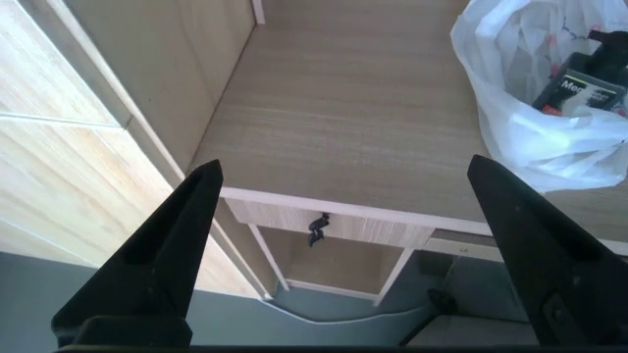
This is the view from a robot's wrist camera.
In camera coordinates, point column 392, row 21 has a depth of 51.3 centimetres.
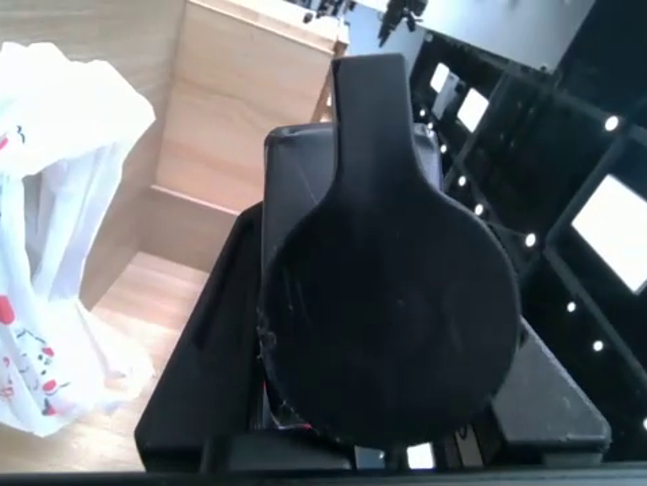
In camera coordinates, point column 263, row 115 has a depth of 72.9 centimetres.
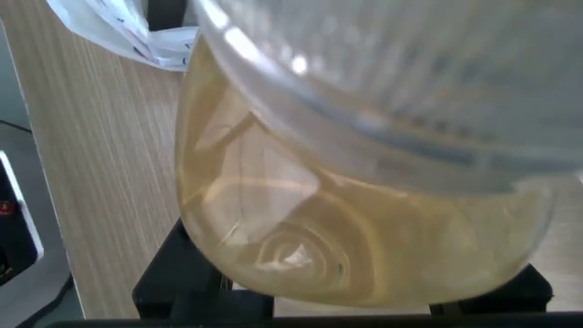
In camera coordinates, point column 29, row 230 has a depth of 72.6 centimetres.
